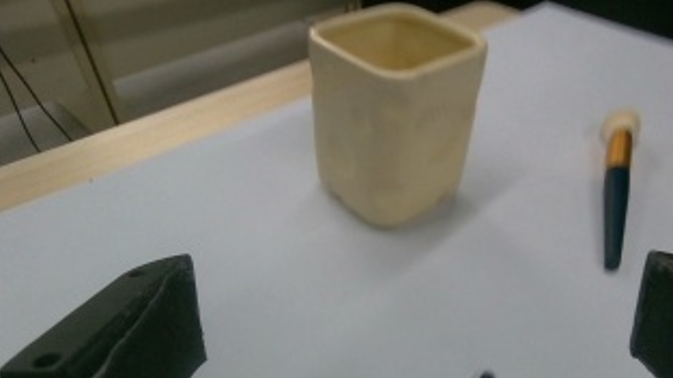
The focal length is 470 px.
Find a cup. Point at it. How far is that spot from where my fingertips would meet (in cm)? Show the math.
Where the fingertips would meet: at (410, 271), depth ≈ 11.4 cm
Cup: at (398, 112), depth ≈ 24.1 cm
Ahead = object depth - fingertip depth = 24.1 - 11.4 = 12.7 cm
Right of the fingertips ≈ 0.5 cm
Down from the fingertips ≈ -7.4 cm
Straight-line distance = √(ahead² + right² + down²) = √(12.7² + 0.5² + (-7.4)²) = 14.7 cm
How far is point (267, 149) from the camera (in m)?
0.369
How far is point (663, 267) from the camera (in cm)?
8.2
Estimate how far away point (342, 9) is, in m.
1.793
